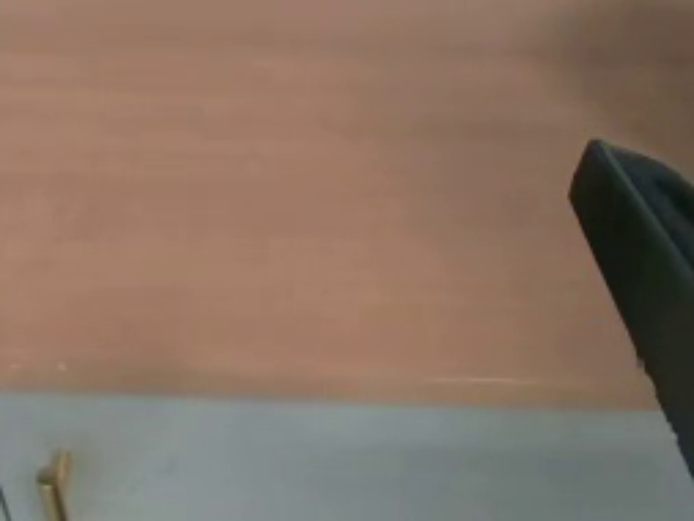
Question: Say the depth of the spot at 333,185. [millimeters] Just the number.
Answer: 452

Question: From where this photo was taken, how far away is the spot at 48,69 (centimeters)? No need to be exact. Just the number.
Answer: 49

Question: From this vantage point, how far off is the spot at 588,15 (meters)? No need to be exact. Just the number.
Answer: 0.61

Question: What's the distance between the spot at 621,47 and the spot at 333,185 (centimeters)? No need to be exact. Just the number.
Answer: 24

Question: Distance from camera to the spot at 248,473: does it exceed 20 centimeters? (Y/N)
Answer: Y

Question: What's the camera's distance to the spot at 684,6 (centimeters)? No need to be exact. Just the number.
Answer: 62

